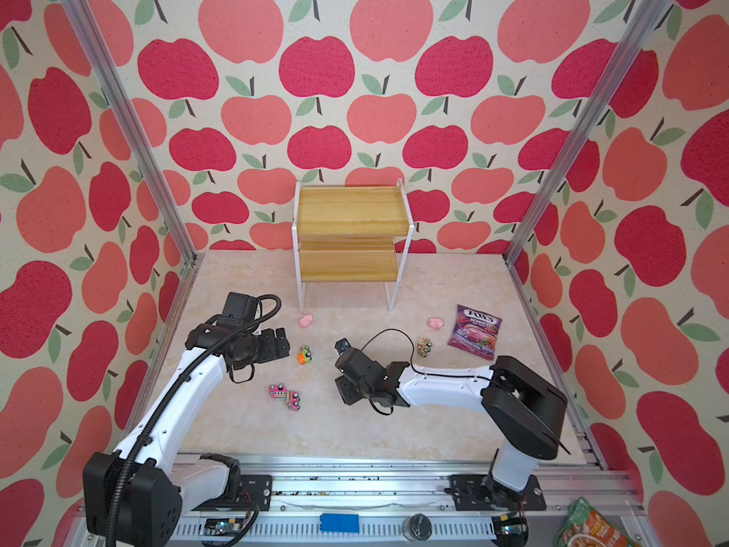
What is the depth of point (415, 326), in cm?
104.6
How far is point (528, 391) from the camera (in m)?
0.517
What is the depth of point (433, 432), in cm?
84.4
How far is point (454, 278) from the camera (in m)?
1.168
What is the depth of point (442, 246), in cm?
125.1
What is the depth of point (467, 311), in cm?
105.2
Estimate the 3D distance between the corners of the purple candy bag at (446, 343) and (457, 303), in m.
0.152
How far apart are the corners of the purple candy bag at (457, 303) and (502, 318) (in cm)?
13.6
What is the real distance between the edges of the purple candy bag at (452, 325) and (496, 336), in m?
0.125
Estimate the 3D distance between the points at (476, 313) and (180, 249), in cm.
104.0
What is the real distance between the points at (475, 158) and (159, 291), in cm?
106.1
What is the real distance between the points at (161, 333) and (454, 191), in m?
1.054
